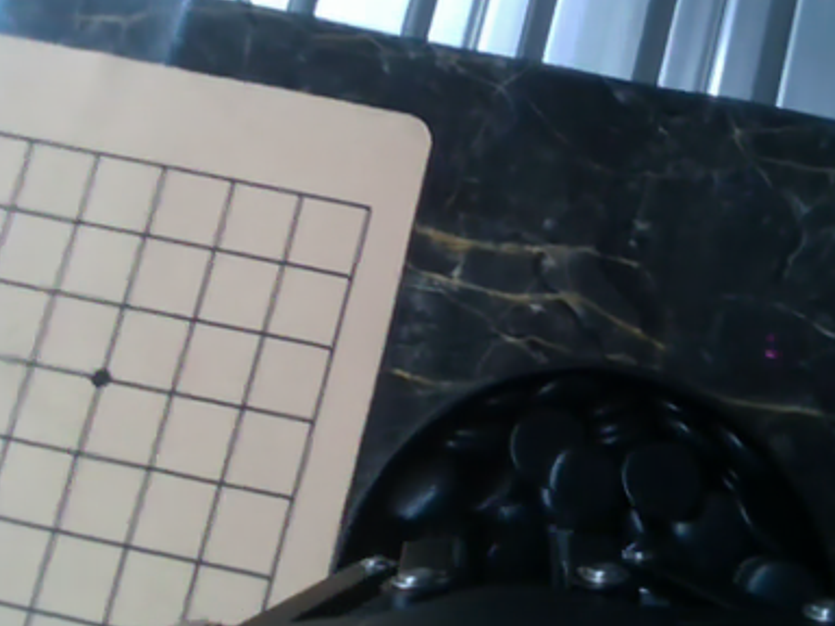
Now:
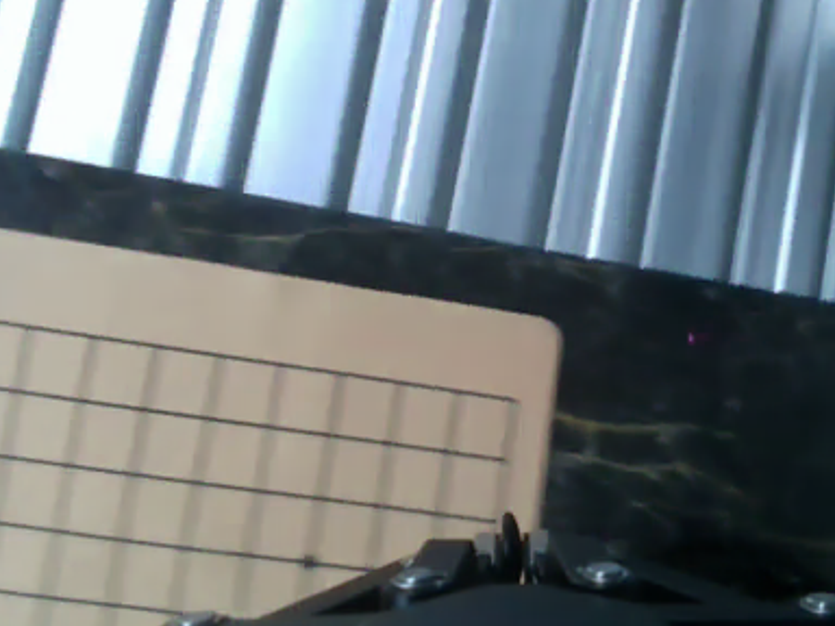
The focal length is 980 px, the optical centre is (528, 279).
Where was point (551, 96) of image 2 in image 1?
out of view
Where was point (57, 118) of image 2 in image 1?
out of view
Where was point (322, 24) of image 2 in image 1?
out of view
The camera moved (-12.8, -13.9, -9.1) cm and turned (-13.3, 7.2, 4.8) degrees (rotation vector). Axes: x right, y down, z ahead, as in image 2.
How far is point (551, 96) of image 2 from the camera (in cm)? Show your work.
Same point in image 1: out of view, so can't triangulate
Estimated depth ≈ 38.8 cm
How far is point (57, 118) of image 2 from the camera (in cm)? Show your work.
Same point in image 1: out of view, so can't triangulate
Estimated depth ≈ 36.6 cm
